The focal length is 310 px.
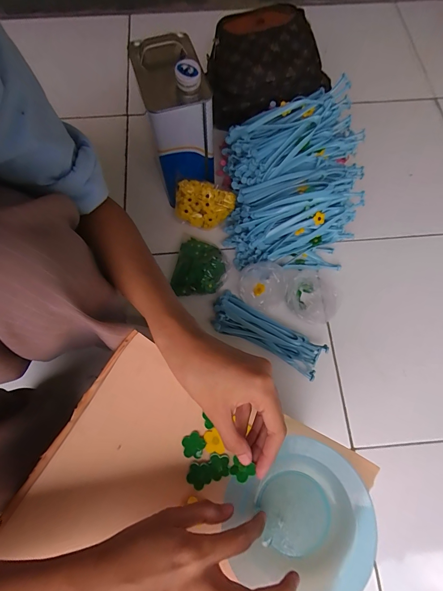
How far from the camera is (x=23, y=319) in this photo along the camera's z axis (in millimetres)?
214

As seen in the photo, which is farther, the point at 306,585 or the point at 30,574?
the point at 306,585

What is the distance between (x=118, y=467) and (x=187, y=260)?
0.385m

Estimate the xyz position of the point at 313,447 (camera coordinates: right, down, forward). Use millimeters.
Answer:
(86, 142, 288)

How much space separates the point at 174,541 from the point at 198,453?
8.1cm

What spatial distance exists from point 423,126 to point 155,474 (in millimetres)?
953

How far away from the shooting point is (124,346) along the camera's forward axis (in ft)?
1.089

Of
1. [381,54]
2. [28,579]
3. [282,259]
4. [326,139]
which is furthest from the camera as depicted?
[381,54]

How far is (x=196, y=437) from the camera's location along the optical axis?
0.307 m

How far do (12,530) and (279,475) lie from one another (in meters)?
0.241

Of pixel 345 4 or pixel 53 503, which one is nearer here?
pixel 53 503

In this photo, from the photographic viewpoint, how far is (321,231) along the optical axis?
57.7 centimetres

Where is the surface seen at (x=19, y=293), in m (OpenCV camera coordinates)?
(-0.132, -0.002, 0.201)

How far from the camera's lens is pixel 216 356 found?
246mm

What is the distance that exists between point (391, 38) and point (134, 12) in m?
0.715

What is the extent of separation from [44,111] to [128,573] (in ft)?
1.115

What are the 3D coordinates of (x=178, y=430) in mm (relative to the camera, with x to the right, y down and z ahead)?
(-43, 135, 310)

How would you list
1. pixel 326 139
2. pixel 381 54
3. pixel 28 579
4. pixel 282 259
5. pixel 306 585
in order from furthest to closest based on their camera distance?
pixel 381 54 → pixel 282 259 → pixel 326 139 → pixel 306 585 → pixel 28 579

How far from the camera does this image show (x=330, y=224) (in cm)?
56.8

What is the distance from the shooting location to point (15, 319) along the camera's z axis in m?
0.211

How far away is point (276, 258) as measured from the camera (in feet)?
2.009

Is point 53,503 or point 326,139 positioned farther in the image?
point 326,139

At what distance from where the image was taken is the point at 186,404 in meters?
0.317
